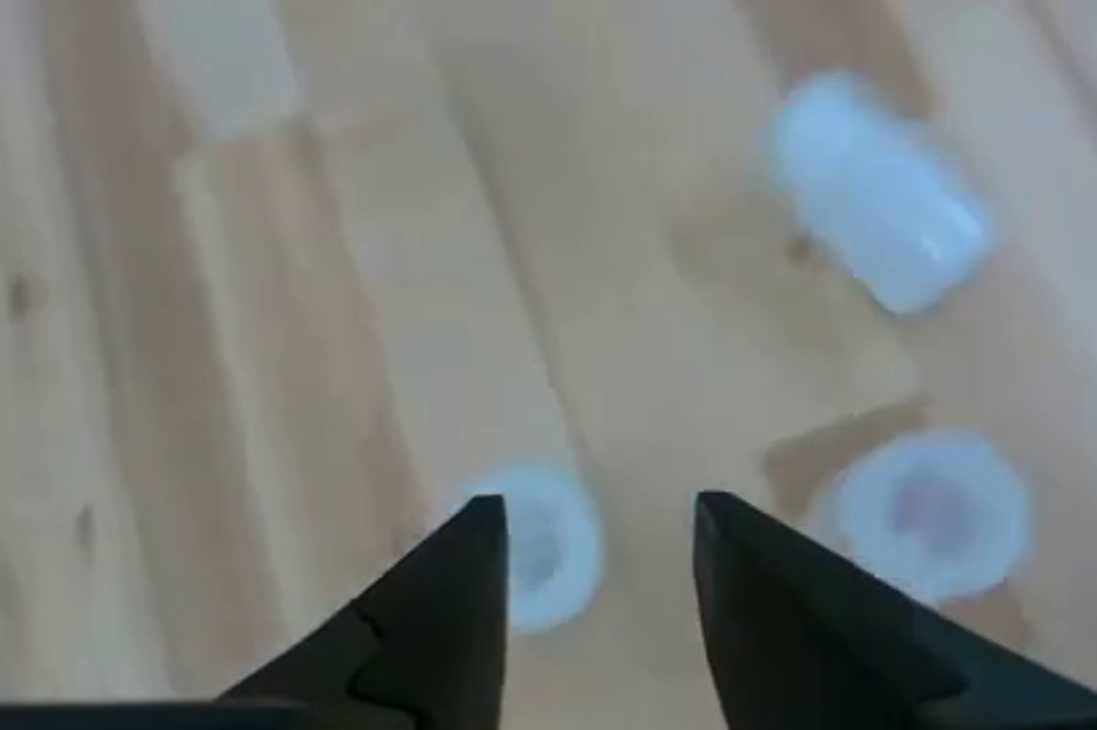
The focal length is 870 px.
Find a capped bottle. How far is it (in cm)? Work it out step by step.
Position in the image: (539, 544)
Edge pixels: (527, 466), (569, 618)
Size in the image = √((569 − 527)² + (618 − 466)²) = 158 px
Actual size ≈ 3.0 cm
Depth = focal length × actual size ÷ size in the image = 870 × 3.0 ÷ 158 = 16.5 cm
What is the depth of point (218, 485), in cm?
24.2
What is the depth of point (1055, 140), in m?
0.243
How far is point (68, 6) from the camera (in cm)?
29.2
